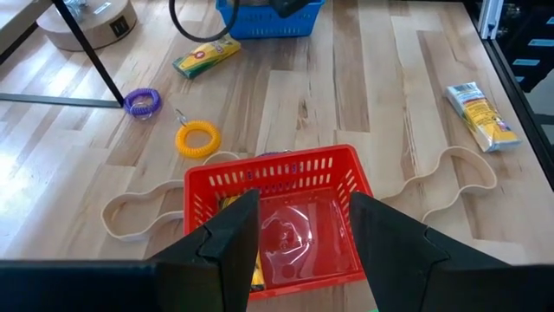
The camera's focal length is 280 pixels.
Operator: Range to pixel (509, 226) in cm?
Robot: 26.8 cm
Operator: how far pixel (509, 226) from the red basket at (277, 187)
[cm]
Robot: 22.8 cm
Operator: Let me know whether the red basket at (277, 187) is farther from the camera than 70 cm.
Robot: No
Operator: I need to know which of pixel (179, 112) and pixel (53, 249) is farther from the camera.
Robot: Pixel (179, 112)
